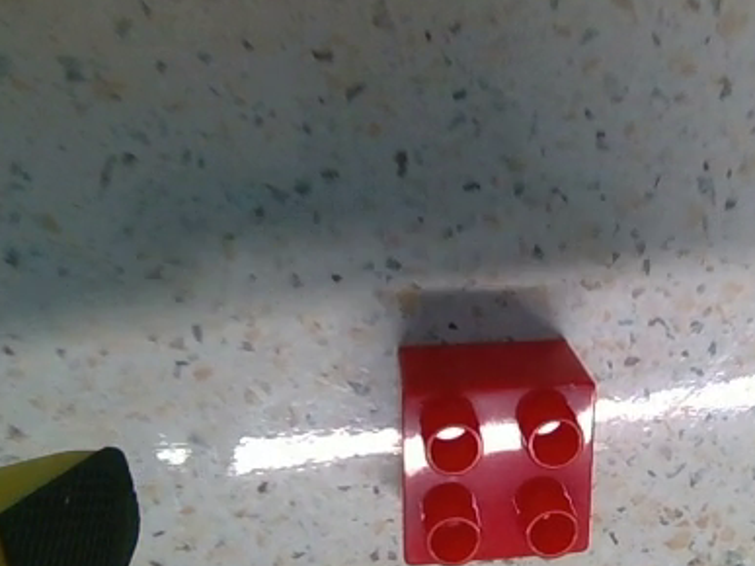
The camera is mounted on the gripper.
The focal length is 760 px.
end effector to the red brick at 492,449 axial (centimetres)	2.6
